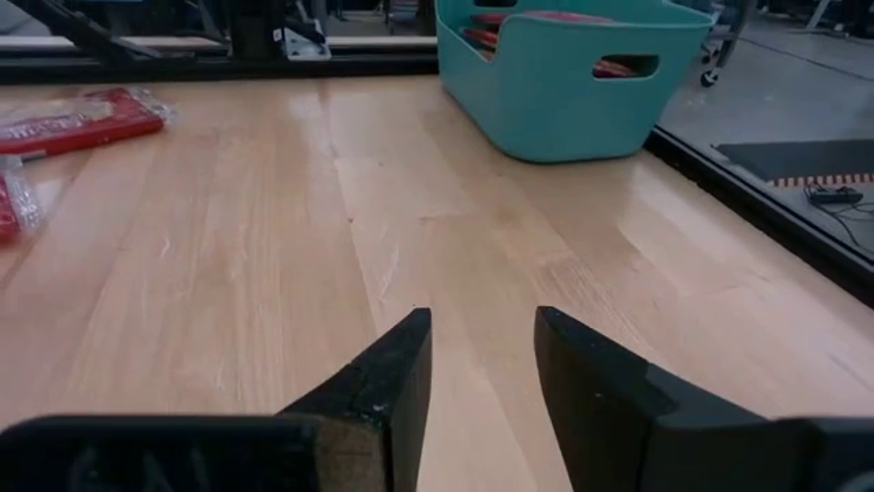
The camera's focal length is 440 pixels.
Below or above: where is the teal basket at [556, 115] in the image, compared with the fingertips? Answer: above
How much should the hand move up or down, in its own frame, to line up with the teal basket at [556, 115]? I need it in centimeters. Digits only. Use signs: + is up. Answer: 3.1
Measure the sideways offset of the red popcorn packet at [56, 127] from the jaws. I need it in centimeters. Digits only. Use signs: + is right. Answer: -32.0
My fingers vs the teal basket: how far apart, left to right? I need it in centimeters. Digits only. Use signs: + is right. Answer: 8.2
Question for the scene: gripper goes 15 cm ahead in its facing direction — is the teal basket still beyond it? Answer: yes
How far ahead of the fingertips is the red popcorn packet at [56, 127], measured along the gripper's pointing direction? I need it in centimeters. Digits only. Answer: 26.6
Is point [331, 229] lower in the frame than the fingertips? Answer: no
